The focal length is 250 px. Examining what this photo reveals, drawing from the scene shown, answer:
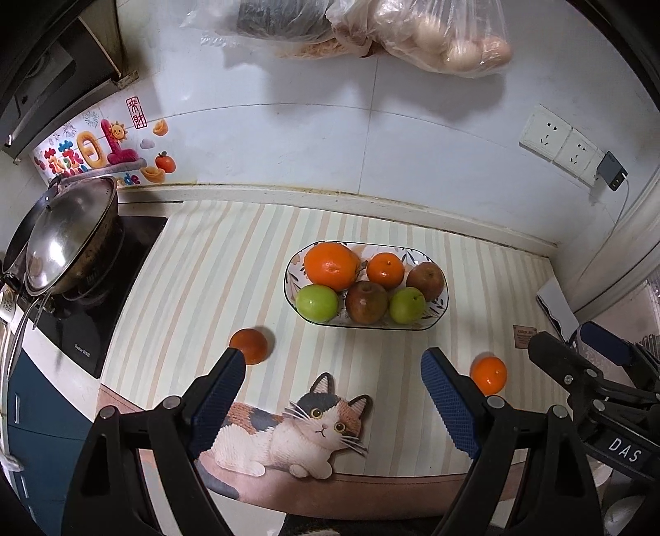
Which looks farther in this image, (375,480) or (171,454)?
(375,480)

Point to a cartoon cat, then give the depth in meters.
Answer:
[305, 429], 0.309 meters

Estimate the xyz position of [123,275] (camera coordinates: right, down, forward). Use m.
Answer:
(-0.450, -0.009, 0.413)

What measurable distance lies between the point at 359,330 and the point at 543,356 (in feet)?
0.99

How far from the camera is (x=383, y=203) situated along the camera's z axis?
1.570 ft

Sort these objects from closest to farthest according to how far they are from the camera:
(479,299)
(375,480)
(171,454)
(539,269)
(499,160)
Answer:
1. (171,454)
2. (375,480)
3. (499,160)
4. (479,299)
5. (539,269)

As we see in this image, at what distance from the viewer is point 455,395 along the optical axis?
78 mm

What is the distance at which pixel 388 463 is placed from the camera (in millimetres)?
284

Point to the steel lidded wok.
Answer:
[68,241]

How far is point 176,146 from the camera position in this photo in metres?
0.40

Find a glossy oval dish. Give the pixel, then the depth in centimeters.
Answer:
(438, 317), 37.4 centimeters

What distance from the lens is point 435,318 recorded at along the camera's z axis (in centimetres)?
37.5

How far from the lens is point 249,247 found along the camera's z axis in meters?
0.46

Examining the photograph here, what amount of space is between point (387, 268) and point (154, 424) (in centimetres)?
36.6

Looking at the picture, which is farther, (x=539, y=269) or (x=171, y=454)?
(x=539, y=269)

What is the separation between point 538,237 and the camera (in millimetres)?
464

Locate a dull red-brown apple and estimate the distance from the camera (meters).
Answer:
[425,280], 0.365 meters

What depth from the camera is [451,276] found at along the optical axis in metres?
0.45

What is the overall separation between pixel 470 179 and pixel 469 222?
0.11 m

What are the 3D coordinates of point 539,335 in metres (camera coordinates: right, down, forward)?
(0.114, 0.031, 0.101)

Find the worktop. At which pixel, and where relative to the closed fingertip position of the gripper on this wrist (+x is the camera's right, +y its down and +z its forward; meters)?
(215,264), offset (-0.218, -0.063, 0.310)

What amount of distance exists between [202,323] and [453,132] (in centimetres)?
51.8
